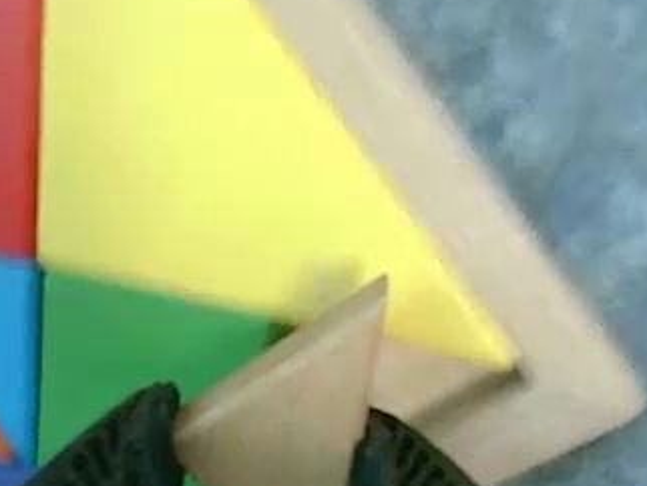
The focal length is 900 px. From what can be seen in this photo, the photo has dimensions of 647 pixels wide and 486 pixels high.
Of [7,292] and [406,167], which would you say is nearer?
[406,167]

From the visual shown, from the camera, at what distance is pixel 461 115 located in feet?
0.387

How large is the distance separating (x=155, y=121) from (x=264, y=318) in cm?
3.0

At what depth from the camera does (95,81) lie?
121mm

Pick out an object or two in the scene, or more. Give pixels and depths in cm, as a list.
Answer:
- tan triangle [286, 404]: 11.1 cm
- tray [553, 380]: 11.5 cm

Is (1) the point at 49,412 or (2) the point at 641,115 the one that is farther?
(1) the point at 49,412

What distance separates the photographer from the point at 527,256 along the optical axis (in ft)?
0.369

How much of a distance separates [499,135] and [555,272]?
0.062 feet

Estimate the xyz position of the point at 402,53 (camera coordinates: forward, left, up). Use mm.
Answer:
(116, -10, 24)

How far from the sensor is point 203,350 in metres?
0.127

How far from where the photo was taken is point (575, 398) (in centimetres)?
11.5

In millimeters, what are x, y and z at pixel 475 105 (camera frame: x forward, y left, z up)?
(117, -19, 18)

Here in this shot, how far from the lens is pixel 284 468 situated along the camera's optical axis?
11.5cm

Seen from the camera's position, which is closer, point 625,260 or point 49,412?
point 625,260

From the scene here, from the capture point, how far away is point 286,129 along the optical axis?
0.116 metres

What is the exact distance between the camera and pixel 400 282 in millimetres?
117

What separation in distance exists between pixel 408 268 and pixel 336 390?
0.73 inches
